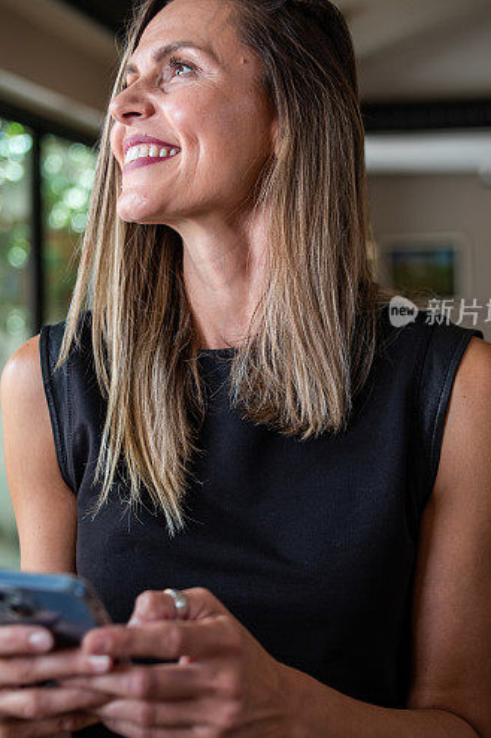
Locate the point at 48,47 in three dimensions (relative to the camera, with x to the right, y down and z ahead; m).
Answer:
(-0.89, -1.45, 3.87)

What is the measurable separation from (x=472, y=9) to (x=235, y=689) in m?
4.31

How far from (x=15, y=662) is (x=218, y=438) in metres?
0.42

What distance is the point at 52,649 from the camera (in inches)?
26.4

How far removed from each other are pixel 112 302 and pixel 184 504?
299 millimetres

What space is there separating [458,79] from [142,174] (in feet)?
15.4

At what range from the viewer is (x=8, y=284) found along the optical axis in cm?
417

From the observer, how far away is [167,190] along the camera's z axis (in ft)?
3.34

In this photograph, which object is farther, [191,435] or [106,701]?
[191,435]

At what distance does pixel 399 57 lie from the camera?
5018mm

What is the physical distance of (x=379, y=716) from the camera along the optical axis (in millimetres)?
876

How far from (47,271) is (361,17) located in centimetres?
207

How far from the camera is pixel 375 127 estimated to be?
5.40 metres

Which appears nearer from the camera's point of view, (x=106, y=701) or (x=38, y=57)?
(x=106, y=701)

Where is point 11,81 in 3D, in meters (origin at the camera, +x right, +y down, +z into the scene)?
(-1.00, -1.22, 3.65)

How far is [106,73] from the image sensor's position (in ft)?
14.4

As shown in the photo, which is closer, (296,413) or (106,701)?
(106,701)

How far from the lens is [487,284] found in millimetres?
4635

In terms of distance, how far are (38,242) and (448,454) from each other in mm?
3734

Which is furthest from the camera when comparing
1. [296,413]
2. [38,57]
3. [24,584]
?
[38,57]

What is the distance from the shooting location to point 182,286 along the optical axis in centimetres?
120

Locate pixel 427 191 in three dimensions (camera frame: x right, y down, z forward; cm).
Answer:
(132, -128, 632)

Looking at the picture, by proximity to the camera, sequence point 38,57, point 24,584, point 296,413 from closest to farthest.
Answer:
point 24,584, point 296,413, point 38,57
